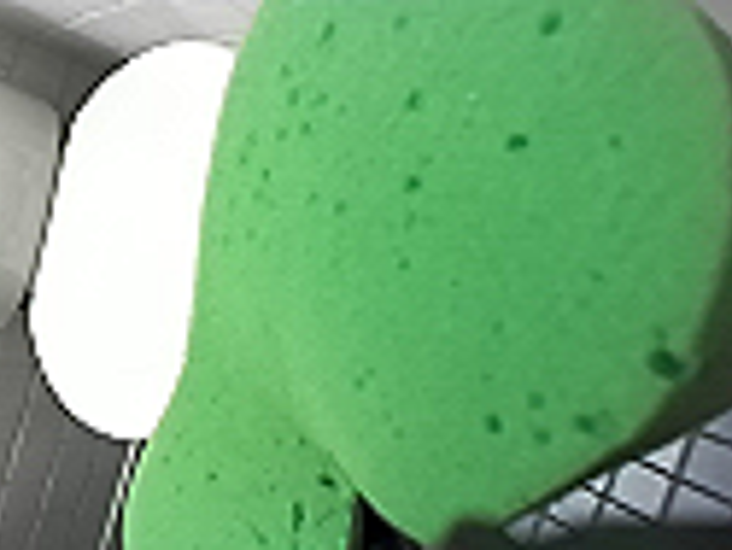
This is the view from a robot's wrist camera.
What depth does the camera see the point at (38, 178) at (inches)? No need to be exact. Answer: About 26 inches
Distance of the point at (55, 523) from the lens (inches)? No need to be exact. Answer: About 38 inches
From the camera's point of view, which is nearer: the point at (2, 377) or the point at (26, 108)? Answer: The point at (26, 108)
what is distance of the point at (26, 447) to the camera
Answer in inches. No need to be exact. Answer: About 35 inches
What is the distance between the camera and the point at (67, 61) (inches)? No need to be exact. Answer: About 30 inches
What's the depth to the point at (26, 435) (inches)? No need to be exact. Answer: About 35 inches
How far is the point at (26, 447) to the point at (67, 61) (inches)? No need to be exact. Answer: About 27 inches
